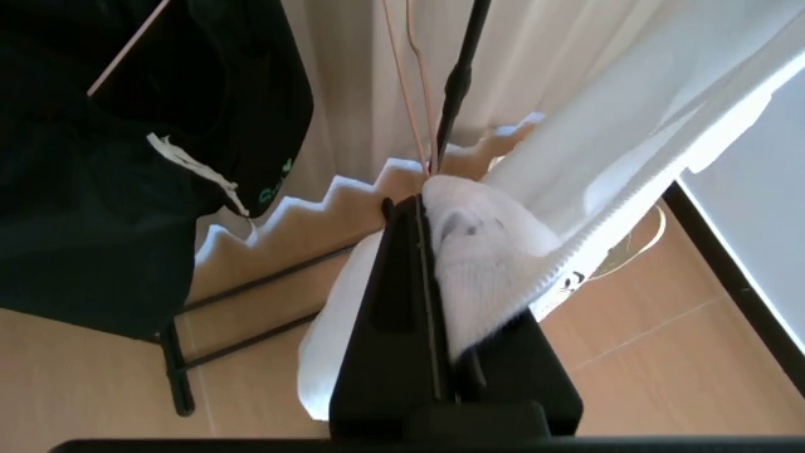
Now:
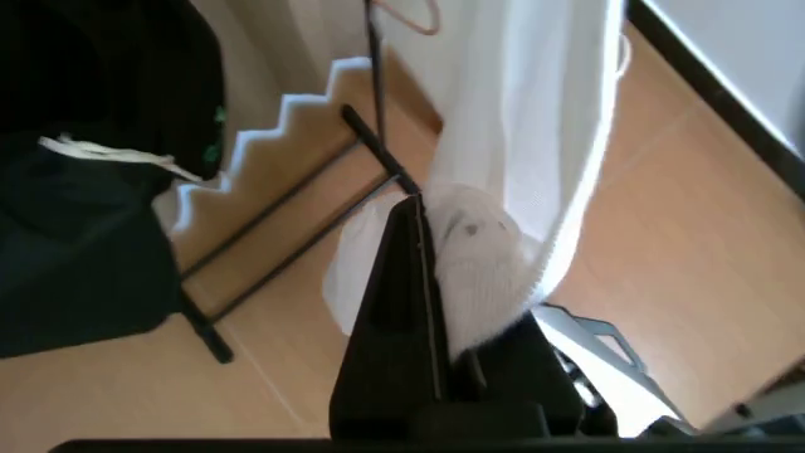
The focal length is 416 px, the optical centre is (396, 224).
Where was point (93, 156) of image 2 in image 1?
[178, 161]
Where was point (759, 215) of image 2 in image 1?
[777, 429]
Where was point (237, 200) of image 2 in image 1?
[258, 255]
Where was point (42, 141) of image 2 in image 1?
[149, 136]
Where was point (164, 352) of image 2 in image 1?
[127, 383]
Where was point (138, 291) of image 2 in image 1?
[152, 298]
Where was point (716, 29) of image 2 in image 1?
[745, 231]
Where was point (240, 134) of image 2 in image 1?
[286, 198]
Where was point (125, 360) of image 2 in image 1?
[85, 378]
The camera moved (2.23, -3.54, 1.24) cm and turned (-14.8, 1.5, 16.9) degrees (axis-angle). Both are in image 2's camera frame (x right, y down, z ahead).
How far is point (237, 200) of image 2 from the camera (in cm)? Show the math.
In image 1: (258, 255)
Lens distortion: small
Without the rotation = (258, 255) rotated by (14.8, -1.5, -16.9) degrees = (245, 189)
Parallax in y = 189 - 200 = -11 px
Pixels from centre = 189 - 224 = -35 px
Depth = (focal length * move down - pixels from centre * move ahead) / parallax = (416 * (-3.54) - (-35) * 1.24) / (-11) = (-1472.64 - (-43.4)) / (-11) = -1429.24 / (-11) = 129.9 cm
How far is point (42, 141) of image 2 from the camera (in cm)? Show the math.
In image 1: (149, 136)
Lens distortion: small
Without the rotation = (149, 136) rotated by (14.8, -1.5, -16.9) degrees = (83, 102)
Parallax in x = 83 - 42 = 41 px
Pixels from centre = 83 - 396 = -313 px
Depth = (focal length * move right - pixels from centre * move ahead) / parallax = (416 * 2.23 - (-313) * 1.24) / 41 = (927.68 - (-388.12)) / 41 = 1315.8 / 41 = 32.1 cm
